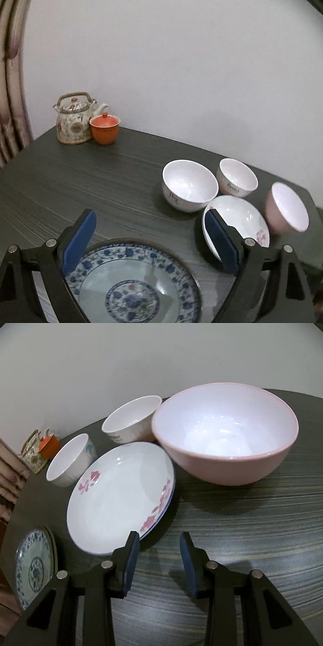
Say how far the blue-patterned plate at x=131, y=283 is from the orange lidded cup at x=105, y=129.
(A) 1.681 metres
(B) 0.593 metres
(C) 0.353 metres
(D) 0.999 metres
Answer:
(C) 0.353 metres
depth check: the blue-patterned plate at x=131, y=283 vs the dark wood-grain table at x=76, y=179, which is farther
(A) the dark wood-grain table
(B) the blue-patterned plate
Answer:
(A) the dark wood-grain table
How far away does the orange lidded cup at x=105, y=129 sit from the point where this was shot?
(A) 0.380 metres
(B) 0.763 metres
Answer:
(A) 0.380 metres
